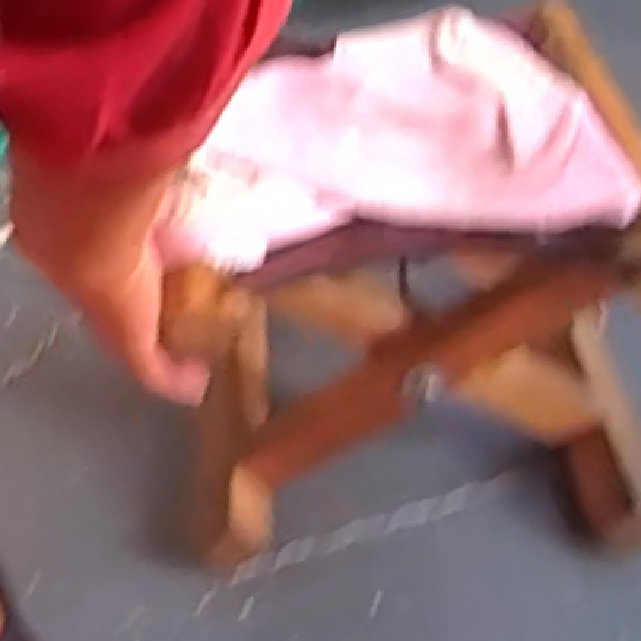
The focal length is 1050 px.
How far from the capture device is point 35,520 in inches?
24.55

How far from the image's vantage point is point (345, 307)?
0.54 meters

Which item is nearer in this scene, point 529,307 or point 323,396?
point 529,307

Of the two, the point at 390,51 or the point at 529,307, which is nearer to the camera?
the point at 529,307

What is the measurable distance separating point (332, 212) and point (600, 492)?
221mm

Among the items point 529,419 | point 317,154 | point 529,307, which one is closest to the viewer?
point 529,307

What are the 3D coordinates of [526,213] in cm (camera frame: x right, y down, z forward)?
(9.5, -5.0, 49.8)

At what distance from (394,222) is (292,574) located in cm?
21.0

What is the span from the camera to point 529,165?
20.80 inches

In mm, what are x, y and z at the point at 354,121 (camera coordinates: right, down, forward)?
(18, -106, 556)

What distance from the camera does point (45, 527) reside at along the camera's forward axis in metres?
0.62

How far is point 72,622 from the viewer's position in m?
0.57

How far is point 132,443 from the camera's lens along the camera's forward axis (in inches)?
25.53

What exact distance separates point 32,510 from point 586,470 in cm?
32.1

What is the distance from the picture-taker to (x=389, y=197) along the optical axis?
1.684 feet

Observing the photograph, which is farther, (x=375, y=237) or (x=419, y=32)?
(x=419, y=32)

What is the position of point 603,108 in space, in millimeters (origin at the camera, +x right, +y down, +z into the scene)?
(149, -113, 566)

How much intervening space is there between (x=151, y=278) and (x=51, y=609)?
240 millimetres

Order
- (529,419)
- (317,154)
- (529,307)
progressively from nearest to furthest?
(529,307), (317,154), (529,419)

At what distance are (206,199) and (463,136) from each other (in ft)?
0.47

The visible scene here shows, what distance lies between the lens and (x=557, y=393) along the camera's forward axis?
0.61 meters

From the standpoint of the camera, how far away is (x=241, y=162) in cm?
52.5

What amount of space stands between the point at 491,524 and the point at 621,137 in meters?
0.23
